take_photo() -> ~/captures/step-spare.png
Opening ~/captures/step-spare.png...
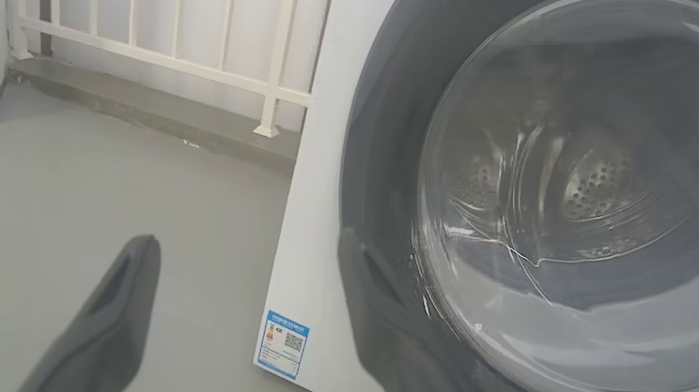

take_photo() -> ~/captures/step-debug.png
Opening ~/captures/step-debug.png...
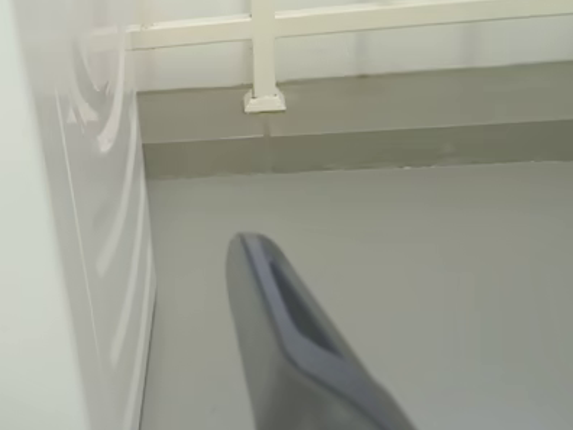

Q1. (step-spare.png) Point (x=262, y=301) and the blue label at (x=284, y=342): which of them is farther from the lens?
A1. point (x=262, y=301)

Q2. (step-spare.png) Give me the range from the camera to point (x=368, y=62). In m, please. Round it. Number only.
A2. 0.50

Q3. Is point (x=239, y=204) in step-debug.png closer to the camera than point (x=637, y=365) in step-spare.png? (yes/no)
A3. No.

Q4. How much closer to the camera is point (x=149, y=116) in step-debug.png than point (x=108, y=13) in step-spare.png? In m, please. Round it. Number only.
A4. 0.25

